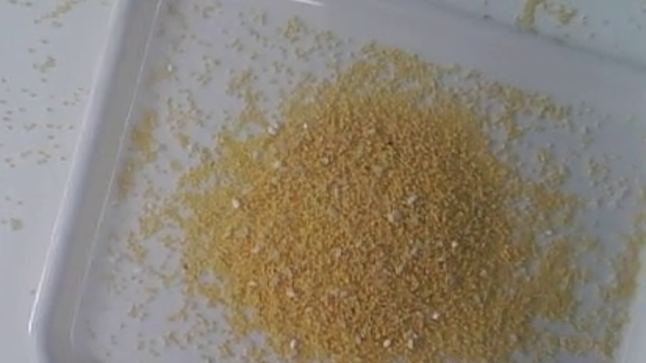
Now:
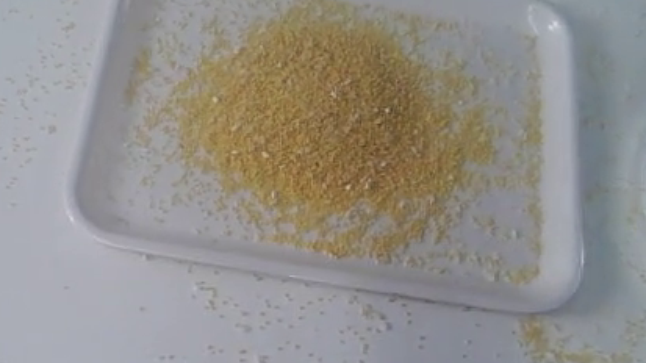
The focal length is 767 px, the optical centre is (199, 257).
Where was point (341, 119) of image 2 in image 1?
[394, 253]
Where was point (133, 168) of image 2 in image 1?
[121, 293]
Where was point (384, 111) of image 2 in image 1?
[450, 245]
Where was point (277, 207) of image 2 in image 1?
[295, 360]
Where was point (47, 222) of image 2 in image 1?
[8, 360]
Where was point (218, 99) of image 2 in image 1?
[239, 202]
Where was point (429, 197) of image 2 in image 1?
[482, 362]
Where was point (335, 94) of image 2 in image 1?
[393, 217]
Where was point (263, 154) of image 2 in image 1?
[288, 291]
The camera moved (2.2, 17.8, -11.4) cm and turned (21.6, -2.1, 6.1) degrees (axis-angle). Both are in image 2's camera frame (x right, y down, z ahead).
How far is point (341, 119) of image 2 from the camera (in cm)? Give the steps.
In image 1: (394, 253)
Lens distortion: small
Without the rotation = (394, 253) rotated by (-21.6, 2.1, -6.1) degrees = (454, 532)
Parallax in y = 532 - 119 = 413 px
Pixels from centre = 532 - 257 = 275 px
Depth = (focal length · move down - pixels from centre · move ahead) / parallax = (767 · 17.8 - 275 · (-11.4)) / 413 = (13652.6 - (-3135)) / 413 = 16787.6 / 413 = 40.6 cm
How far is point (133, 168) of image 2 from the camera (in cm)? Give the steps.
In image 1: (121, 293)
Lens distortion: small
Without the rotation = (121, 293) rotated by (-21.6, 2.1, -6.1) degrees = (165, 610)
Parallax in y = 610 - 168 = 442 px
Pixels from centre = 610 - 257 = 353 px
Depth = (focal length · move down - pixels from centre · move ahead) / parallax = (767 · 17.8 - 353 · (-11.4)) / 442 = (13652.6 - (-4024.2)) / 442 = 17676.8 / 442 = 40.0 cm
